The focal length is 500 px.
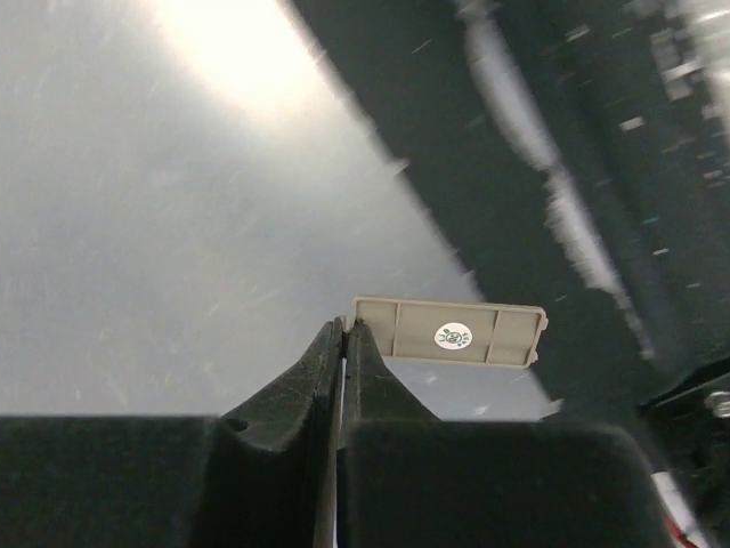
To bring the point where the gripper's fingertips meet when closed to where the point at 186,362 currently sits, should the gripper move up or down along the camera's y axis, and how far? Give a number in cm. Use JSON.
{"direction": "down", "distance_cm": 2.5}

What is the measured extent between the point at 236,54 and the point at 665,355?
23.0 cm

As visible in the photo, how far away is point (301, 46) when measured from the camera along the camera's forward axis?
17.8 cm

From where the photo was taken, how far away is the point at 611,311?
8.76 inches

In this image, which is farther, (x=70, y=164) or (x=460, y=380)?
(x=460, y=380)

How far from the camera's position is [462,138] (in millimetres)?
190

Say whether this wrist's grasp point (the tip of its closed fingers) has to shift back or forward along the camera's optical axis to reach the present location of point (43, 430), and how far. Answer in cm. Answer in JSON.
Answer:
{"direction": "back", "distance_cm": 11.6}

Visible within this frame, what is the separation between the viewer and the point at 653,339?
0.229 m

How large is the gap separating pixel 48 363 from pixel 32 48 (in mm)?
147

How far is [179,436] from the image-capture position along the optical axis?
0.107 ft

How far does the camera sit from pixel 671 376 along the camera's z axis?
0.237 meters

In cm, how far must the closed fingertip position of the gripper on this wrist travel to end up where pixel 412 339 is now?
2.0

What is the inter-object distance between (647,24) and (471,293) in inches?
4.77

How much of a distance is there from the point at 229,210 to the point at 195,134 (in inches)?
1.30

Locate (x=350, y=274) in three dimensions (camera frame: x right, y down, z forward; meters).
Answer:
(-0.006, 0.000, 0.219)

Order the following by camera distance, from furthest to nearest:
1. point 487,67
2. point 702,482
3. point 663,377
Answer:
1. point 702,482
2. point 663,377
3. point 487,67

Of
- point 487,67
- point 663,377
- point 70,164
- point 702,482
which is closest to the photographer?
point 487,67

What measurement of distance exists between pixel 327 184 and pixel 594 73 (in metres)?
0.109

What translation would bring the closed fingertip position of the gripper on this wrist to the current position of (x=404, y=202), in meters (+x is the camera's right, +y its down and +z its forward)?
(0.022, -0.047, 0.054)

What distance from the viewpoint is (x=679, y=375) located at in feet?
0.777

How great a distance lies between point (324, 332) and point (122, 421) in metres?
0.101

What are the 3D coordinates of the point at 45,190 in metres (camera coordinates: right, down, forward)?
(-0.134, -0.035, 0.206)

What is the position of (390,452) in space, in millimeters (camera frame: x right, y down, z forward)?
(2, 12, 32)

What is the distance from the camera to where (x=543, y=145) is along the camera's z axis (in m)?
0.192

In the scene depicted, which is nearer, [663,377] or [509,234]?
[509,234]

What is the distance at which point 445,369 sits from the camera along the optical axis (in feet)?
0.786

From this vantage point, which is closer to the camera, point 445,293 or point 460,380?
point 445,293
